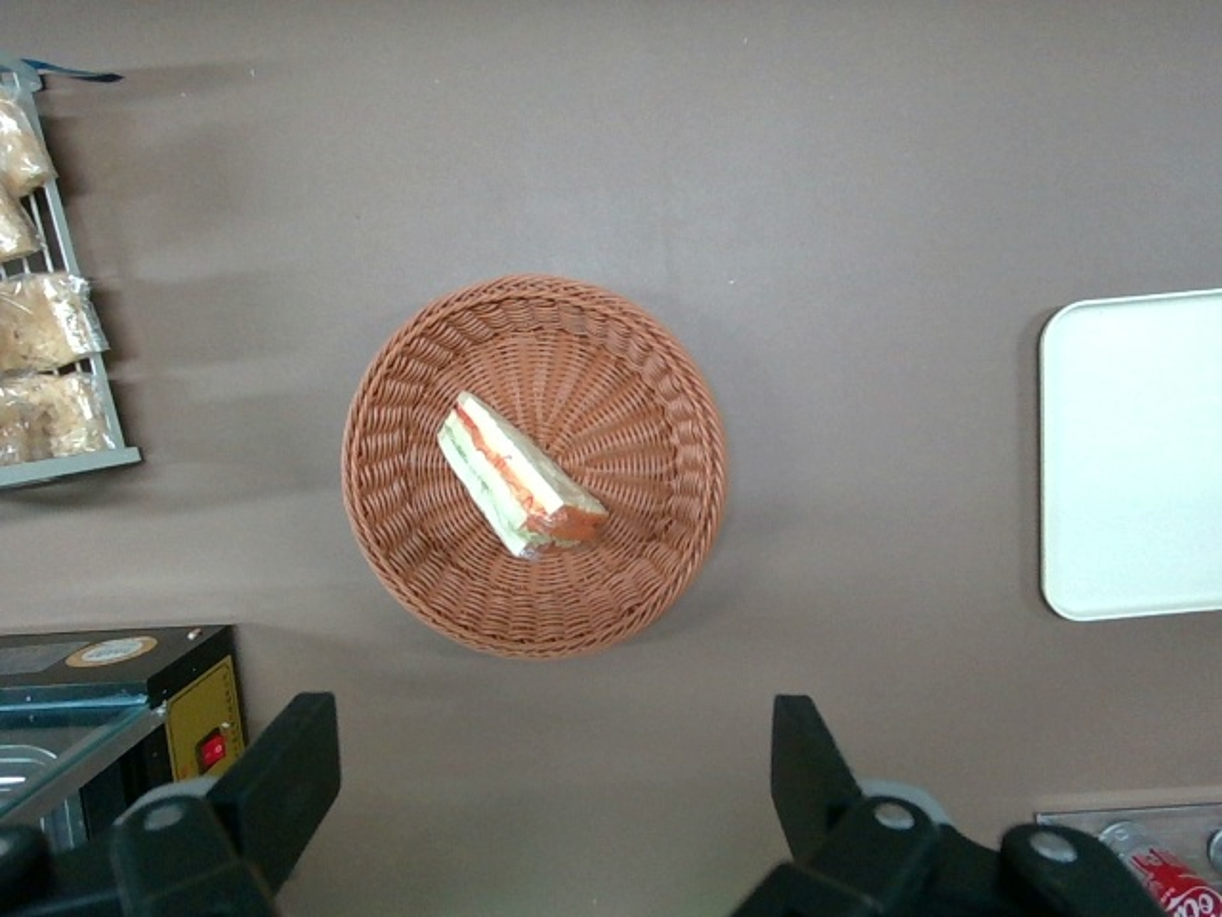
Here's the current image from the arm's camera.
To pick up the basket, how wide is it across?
roughly 29.2cm

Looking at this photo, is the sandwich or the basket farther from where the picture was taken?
the basket

